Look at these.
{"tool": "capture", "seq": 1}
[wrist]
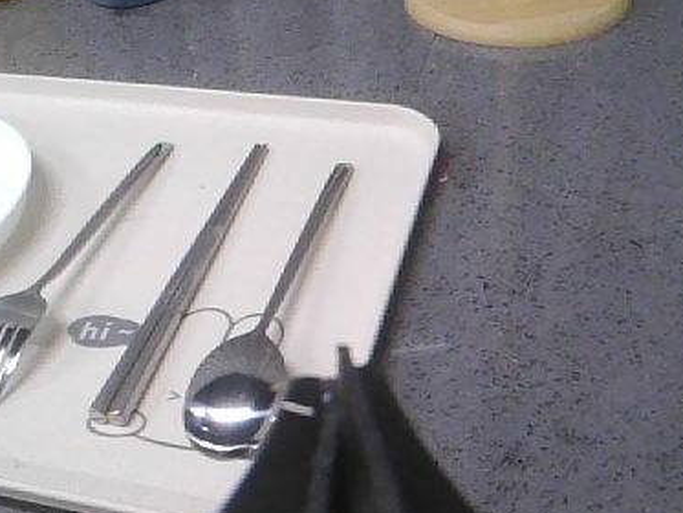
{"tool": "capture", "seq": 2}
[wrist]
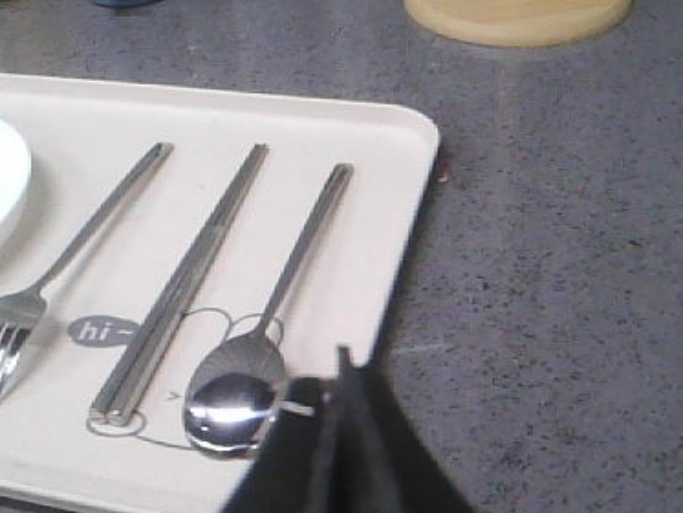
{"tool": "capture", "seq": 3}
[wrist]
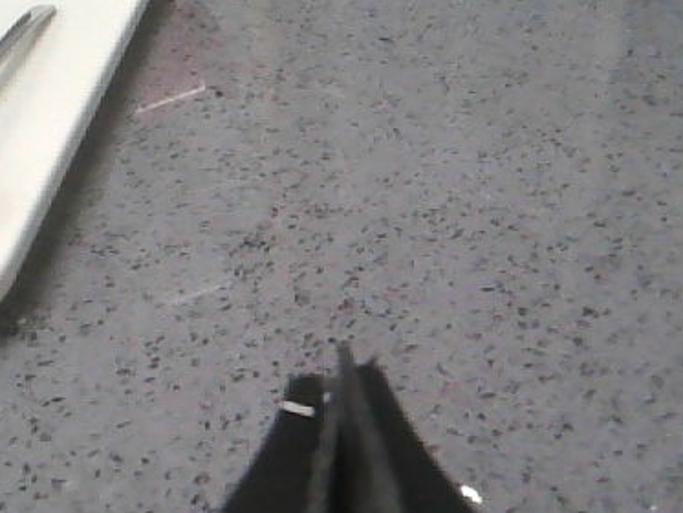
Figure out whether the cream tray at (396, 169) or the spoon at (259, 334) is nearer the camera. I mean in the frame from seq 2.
Of the spoon at (259, 334) and the cream tray at (396, 169), nearest the camera position is the spoon.

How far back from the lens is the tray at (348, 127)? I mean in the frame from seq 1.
The depth of the tray at (348, 127) is 18.9 in.

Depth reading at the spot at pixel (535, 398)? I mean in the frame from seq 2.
The camera's distance to the spot at pixel (535, 398) comes out to 13.1 in.

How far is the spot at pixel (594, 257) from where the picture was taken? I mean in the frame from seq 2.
From where the picture was taken, the spot at pixel (594, 257) is about 15.4 in away.

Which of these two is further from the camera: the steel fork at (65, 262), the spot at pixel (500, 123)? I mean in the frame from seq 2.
Of the steel fork at (65, 262) and the spot at pixel (500, 123), the one with the larger depth is the spot at pixel (500, 123).

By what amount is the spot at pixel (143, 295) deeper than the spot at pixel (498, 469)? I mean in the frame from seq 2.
The depth gap between the spot at pixel (498, 469) and the farther spot at pixel (143, 295) is 2.9 in.

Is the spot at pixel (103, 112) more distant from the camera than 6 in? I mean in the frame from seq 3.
Yep.

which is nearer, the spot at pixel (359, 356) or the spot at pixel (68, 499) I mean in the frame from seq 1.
From the camera's viewpoint, the closer of the spot at pixel (359, 356) and the spot at pixel (68, 499) is the spot at pixel (68, 499).

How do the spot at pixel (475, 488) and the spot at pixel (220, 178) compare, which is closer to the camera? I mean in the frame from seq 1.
Of the spot at pixel (475, 488) and the spot at pixel (220, 178), the shallower in depth is the spot at pixel (475, 488).

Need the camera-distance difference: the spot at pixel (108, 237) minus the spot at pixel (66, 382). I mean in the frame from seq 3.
The extra depth of the spot at pixel (108, 237) over the spot at pixel (66, 382) is 1.6 in.

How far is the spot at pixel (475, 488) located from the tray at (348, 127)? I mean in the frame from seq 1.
The direct distance between the spot at pixel (475, 488) and the tray at (348, 127) works out to 9.2 in.

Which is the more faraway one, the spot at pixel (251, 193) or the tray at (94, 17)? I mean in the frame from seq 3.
Checking the spot at pixel (251, 193) against the tray at (94, 17), the farther from the camera turns out to be the tray at (94, 17).

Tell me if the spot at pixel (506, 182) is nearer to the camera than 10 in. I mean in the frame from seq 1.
Nope.

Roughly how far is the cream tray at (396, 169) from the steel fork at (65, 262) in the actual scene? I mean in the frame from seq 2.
The distance from the cream tray at (396, 169) to the steel fork at (65, 262) is 6.5 in.

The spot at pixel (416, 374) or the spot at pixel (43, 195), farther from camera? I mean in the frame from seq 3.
For the spot at pixel (416, 374) versus the spot at pixel (43, 195), the deeper object is the spot at pixel (43, 195).

